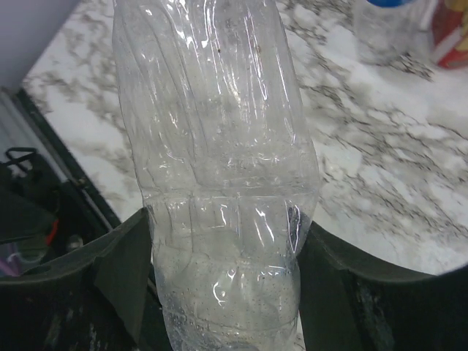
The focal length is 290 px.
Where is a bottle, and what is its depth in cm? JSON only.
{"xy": [385, 23], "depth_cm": 24.7}
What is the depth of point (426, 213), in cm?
27.8
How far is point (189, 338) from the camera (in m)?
0.112
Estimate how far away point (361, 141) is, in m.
0.310
